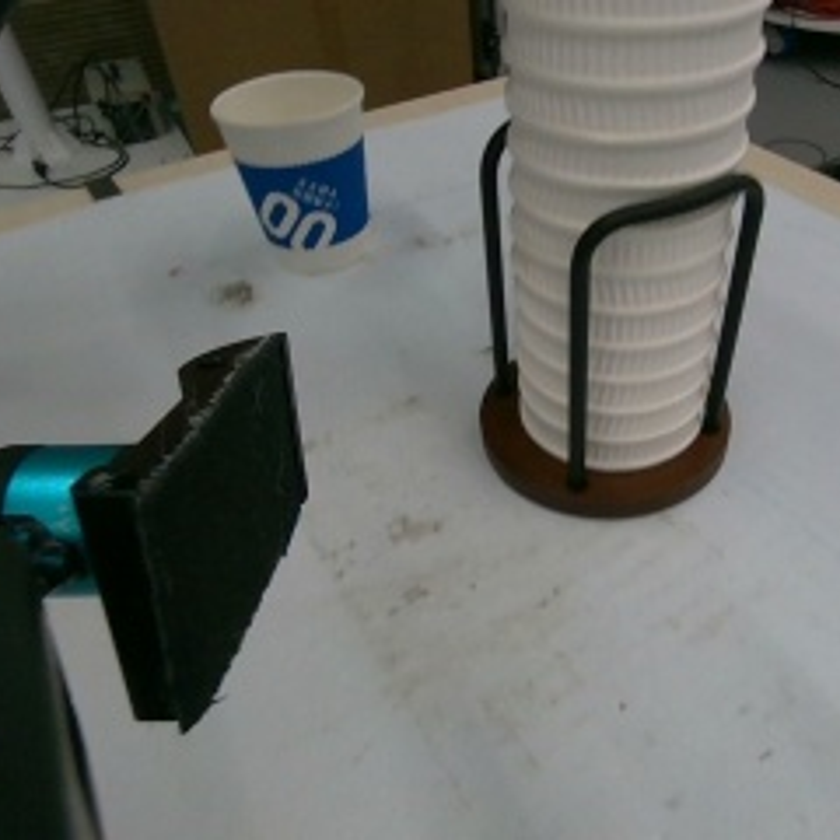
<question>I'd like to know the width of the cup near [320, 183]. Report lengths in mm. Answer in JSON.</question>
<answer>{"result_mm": 64}</answer>
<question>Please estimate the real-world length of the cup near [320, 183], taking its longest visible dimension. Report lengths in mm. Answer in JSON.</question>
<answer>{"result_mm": 110}</answer>
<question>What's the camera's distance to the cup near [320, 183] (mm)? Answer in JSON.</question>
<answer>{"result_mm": 405}</answer>
